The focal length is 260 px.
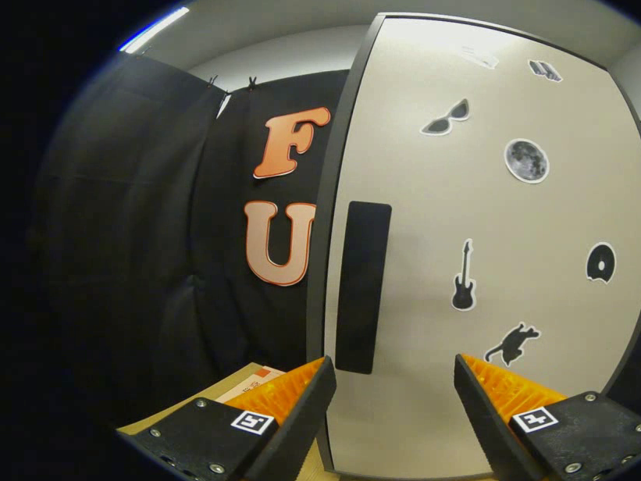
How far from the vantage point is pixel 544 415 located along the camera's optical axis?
0.039m

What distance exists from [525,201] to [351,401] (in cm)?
27.3

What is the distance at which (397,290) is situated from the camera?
0.195 meters

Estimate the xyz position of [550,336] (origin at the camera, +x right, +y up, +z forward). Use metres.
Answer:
(0.196, -0.099, 0.142)

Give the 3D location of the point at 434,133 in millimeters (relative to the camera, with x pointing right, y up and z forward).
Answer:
(90, 107, 185)

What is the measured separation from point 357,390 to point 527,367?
167mm

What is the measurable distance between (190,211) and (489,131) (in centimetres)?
114.1

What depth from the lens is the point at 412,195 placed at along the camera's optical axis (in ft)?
0.629

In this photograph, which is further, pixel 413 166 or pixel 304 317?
pixel 304 317

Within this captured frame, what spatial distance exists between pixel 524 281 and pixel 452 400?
5.85 inches

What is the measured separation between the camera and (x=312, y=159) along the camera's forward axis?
81.2cm

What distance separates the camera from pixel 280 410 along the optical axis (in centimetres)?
8.5

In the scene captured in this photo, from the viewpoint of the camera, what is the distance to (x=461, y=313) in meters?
0.176

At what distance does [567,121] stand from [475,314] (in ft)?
0.795

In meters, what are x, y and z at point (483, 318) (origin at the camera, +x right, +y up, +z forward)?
(0.130, -0.074, 0.168)

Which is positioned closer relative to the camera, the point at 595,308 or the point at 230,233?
the point at 595,308

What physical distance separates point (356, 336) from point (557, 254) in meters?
0.189

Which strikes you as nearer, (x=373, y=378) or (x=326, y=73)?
(x=373, y=378)

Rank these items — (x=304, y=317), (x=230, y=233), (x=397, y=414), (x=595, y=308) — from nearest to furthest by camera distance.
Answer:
1. (x=595, y=308)
2. (x=397, y=414)
3. (x=304, y=317)
4. (x=230, y=233)

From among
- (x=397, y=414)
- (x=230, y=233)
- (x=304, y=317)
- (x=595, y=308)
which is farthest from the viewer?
(x=230, y=233)

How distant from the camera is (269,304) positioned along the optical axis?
0.884 metres

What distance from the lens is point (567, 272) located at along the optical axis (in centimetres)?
13.9

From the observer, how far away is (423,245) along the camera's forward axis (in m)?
0.188
